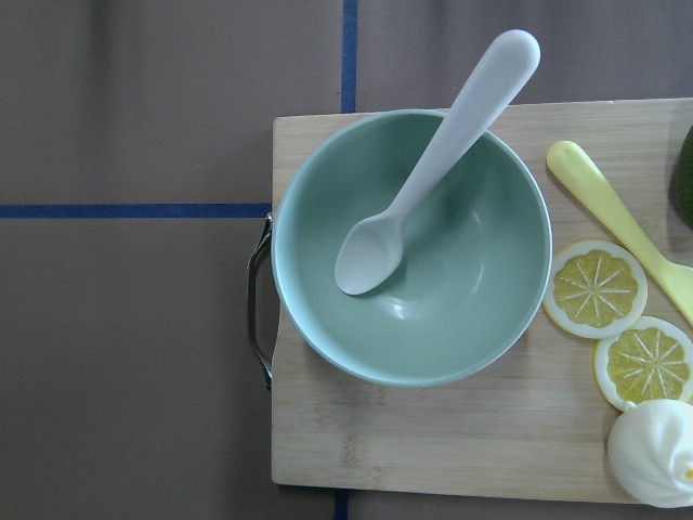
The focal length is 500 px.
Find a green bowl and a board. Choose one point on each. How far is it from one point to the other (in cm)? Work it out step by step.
Green bowl: pixel (413, 248), depth ≈ 29.7 cm
Board: pixel (432, 443), depth ≈ 31.3 cm
Gap across the image ≈ 12.2 cm
Depth gap = 31.3 - 29.7 = 1.6 cm
Straight-line distance = √(gap across the image² + depth gap²) = √(12.2² + 1.6²) = 12.3 cm
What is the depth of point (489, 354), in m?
0.234
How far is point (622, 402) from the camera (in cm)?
29.7
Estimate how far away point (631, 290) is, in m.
0.298
